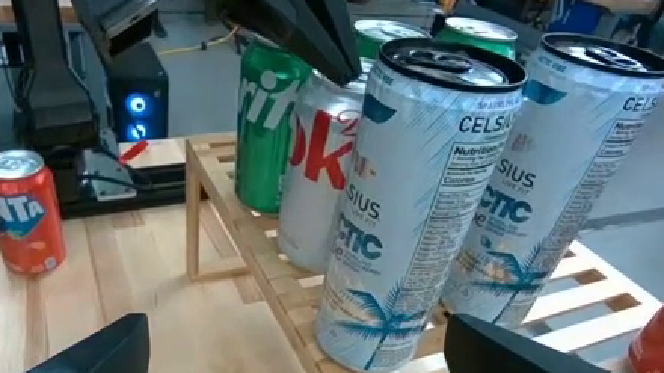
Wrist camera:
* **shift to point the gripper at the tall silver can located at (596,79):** Right by 12.7 centimetres, up by 5.3 centimetres.
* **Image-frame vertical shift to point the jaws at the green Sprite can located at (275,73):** Up.
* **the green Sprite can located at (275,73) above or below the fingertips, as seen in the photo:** Above.
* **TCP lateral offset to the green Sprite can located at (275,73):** Left by 0.4 centimetres.
